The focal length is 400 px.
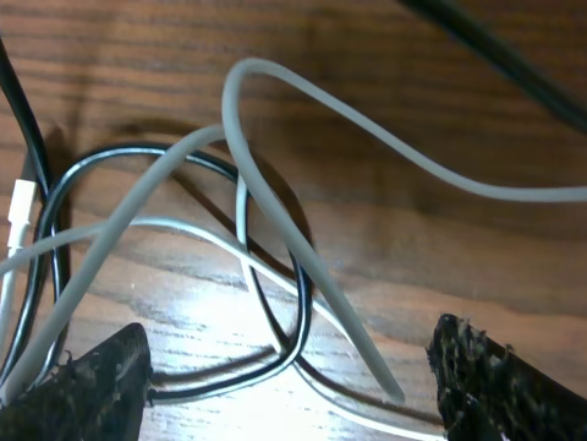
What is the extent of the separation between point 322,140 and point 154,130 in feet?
0.186

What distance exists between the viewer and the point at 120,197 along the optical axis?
138 millimetres

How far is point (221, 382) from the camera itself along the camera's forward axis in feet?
0.478

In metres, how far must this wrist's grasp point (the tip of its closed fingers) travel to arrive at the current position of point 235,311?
0.050

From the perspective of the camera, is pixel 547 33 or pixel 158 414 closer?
pixel 547 33

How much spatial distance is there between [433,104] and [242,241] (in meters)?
0.076

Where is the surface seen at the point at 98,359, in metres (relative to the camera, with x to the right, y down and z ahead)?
(-0.038, 0.027, 0.075)

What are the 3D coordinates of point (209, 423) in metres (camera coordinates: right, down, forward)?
(-0.032, 0.078, 0.151)

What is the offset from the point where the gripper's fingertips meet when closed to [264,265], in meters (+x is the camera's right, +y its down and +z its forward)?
(-0.007, -0.019, 0.041)

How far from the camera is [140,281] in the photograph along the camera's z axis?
0.143 m

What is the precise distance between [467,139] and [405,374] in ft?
0.271

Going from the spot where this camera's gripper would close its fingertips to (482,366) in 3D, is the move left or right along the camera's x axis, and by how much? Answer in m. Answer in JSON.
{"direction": "right", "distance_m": 0.038}

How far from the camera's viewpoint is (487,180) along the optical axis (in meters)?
0.128

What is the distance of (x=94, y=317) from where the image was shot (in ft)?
0.480

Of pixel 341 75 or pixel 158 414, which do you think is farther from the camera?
pixel 158 414

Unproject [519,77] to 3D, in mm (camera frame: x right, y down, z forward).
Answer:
(69, -44, 122)

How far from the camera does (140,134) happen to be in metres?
0.134

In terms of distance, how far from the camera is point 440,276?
13.4 centimetres

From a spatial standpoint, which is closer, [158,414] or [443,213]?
[443,213]

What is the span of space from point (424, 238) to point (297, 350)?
0.058m

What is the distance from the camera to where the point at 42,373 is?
0.151 m

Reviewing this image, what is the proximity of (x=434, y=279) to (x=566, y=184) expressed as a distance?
1.98 inches

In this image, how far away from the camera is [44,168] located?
131mm

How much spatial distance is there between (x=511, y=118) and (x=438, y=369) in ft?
0.268

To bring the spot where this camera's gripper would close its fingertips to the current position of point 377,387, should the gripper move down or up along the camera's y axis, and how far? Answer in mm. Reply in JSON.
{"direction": "down", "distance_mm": 25}
